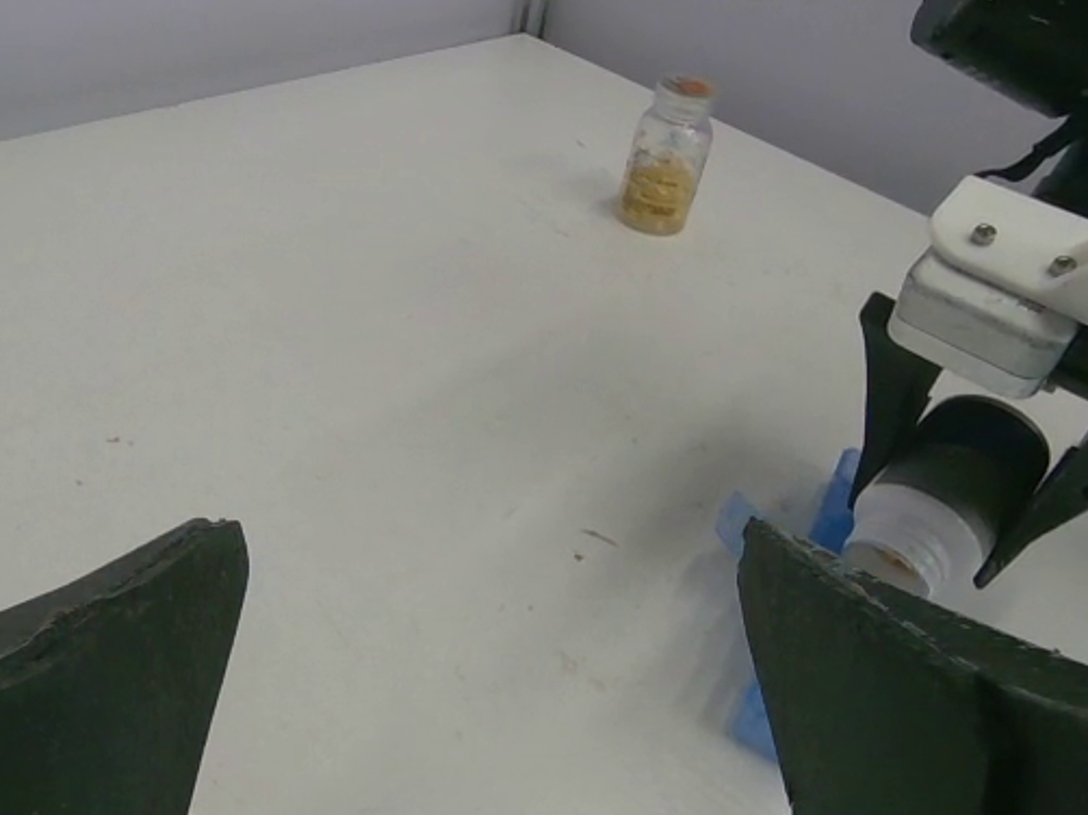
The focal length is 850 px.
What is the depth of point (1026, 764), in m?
0.068
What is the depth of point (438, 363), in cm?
44.6
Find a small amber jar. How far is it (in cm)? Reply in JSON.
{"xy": [670, 146], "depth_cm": 55.1}
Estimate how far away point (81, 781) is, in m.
0.092
